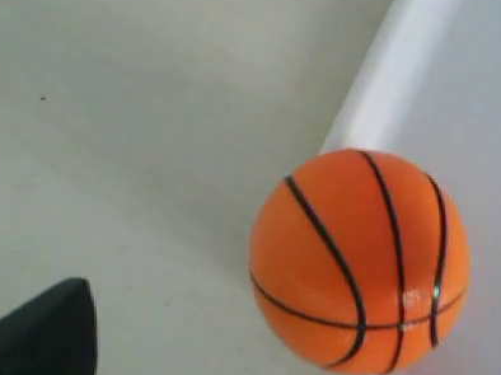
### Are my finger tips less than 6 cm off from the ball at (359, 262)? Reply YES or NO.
YES.

